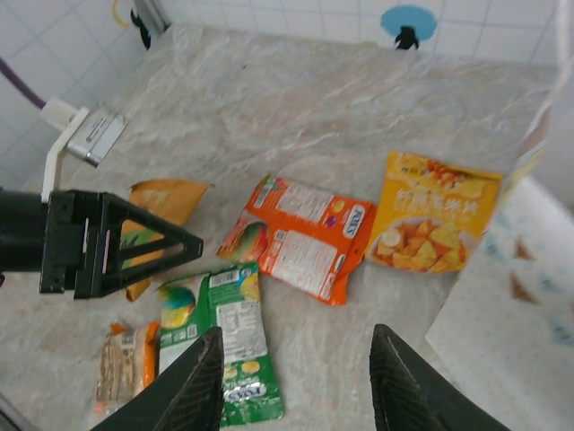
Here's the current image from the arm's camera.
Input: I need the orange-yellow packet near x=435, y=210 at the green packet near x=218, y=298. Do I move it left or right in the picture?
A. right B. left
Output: B
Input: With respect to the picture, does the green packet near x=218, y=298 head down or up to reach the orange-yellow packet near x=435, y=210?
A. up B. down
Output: A
